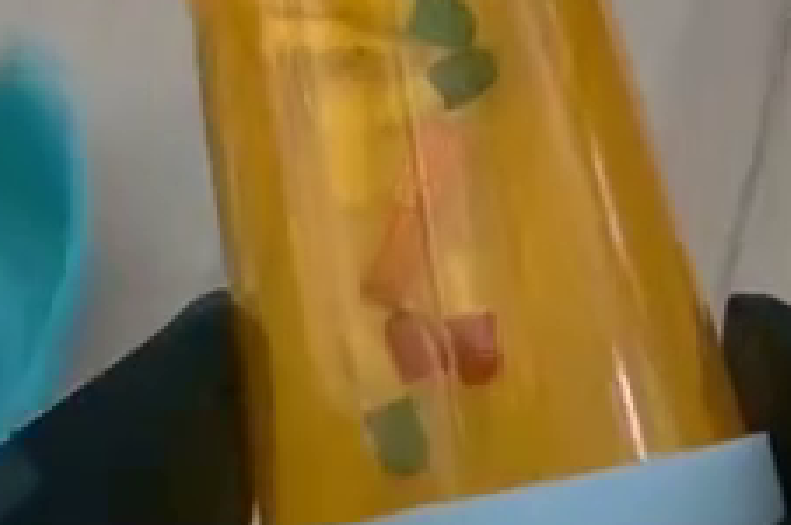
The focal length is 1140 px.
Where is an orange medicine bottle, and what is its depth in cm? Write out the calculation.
Location: (442, 180)
Opposite edges: (226, 235), (649, 136)
Size in the image = √((649 − 226)² + (235 − 136)²) = 434 px
Real size ≈ 3.6 cm
Distance = focal length × real size ÷ size in the image = 1140 × 3.6 ÷ 434 = 9.5 cm
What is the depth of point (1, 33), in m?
0.273
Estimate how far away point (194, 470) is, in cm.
8.2
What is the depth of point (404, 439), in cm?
8.1
